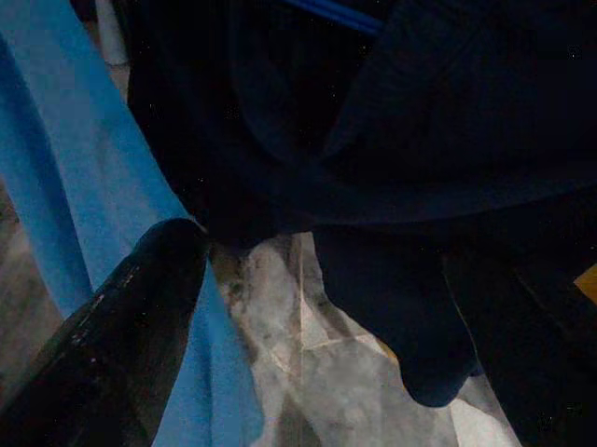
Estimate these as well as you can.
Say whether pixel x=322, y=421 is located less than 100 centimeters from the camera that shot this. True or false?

True

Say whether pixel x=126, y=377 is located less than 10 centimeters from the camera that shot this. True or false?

True

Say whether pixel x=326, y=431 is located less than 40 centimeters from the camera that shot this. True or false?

False

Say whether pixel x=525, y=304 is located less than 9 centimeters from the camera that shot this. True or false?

True

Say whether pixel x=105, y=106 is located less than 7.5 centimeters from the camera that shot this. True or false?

False

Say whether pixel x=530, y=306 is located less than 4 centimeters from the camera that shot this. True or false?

False

